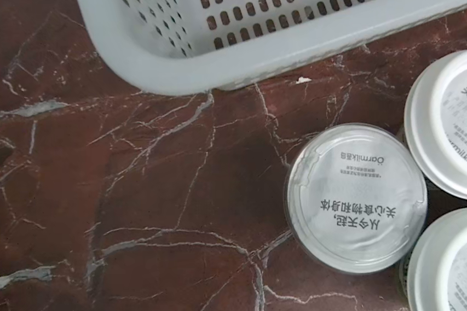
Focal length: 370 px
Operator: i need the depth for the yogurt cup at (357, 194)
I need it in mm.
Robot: I'd estimate 191 mm.
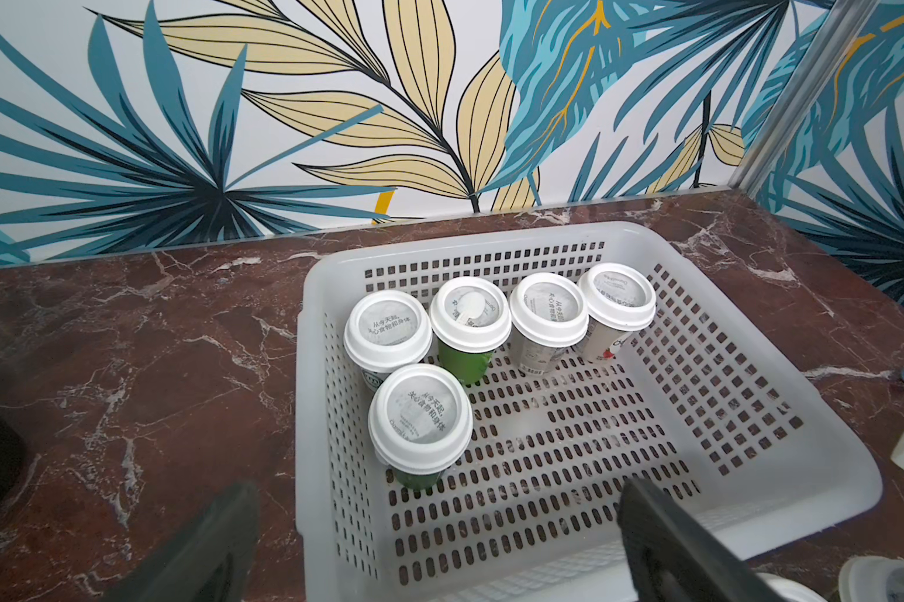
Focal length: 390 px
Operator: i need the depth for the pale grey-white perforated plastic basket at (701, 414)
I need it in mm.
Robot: I'd estimate 346 mm.
